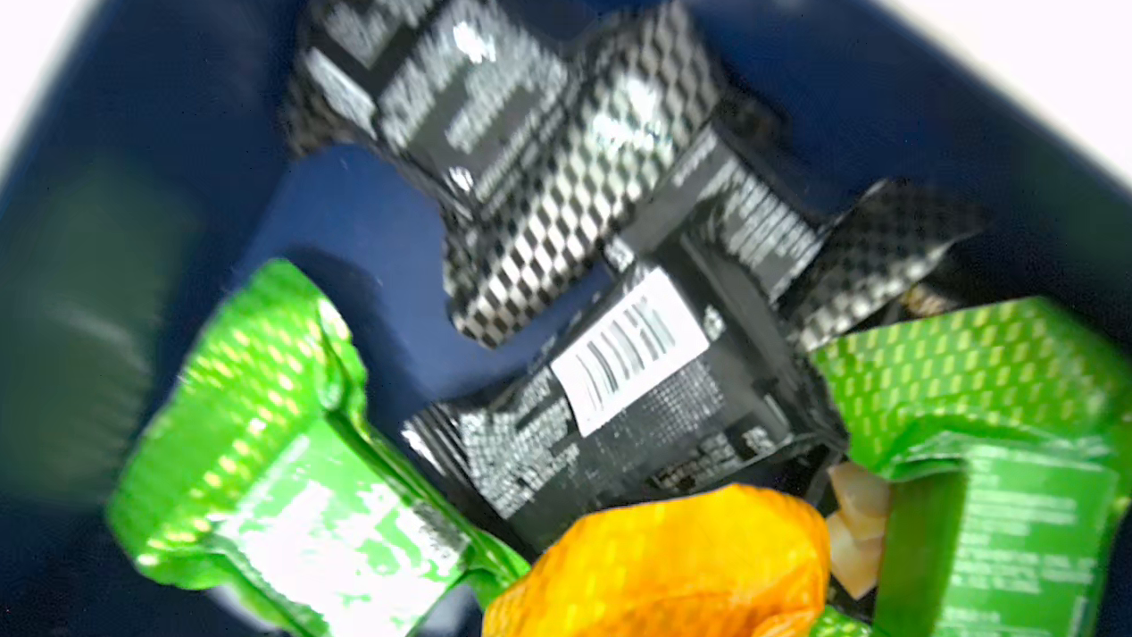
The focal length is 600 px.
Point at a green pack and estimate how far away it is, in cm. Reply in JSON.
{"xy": [267, 498], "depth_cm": 11.9}
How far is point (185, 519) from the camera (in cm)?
12.2
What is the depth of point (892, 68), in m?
0.090
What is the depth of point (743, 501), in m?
0.092
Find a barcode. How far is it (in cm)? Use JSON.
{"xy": [642, 342], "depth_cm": 10.0}
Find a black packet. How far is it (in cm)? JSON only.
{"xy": [671, 402], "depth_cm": 10.0}
